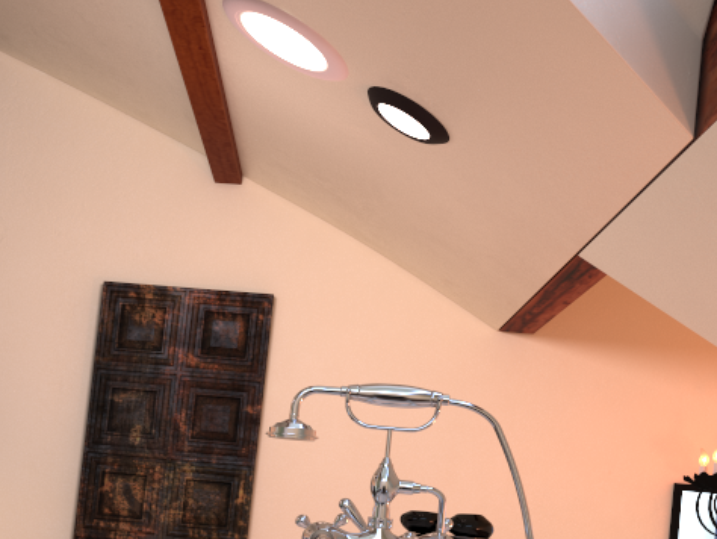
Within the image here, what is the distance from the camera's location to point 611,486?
4978mm

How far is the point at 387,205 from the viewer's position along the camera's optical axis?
4365mm

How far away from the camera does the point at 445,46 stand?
2.87 meters

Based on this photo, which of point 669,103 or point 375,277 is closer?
point 669,103

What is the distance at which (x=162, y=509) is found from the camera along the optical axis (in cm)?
485

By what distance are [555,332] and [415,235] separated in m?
0.86

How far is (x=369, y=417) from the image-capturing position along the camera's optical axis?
5.00 metres

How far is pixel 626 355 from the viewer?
200 inches

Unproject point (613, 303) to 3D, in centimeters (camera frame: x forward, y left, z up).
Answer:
(511, -93, -13)

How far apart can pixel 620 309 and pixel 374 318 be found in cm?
90

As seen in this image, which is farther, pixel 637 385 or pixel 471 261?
pixel 637 385

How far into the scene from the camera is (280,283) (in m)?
5.09

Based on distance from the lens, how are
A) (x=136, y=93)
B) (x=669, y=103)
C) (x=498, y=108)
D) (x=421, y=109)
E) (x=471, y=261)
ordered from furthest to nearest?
1. (x=136, y=93)
2. (x=471, y=261)
3. (x=421, y=109)
4. (x=498, y=108)
5. (x=669, y=103)

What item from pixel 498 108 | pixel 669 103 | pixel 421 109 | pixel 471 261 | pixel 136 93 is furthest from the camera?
pixel 136 93

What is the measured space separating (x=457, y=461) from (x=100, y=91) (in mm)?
1918

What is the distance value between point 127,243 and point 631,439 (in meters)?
2.01

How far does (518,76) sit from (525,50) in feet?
0.45

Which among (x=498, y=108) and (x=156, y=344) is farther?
(x=156, y=344)

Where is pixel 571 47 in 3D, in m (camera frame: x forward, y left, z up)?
(2.52, -0.37, 0.39)

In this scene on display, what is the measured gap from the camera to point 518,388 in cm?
504

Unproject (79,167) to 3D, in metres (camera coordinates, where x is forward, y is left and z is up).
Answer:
(5.17, 1.07, 0.40)

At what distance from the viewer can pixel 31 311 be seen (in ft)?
16.5

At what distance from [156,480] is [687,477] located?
6.18 ft
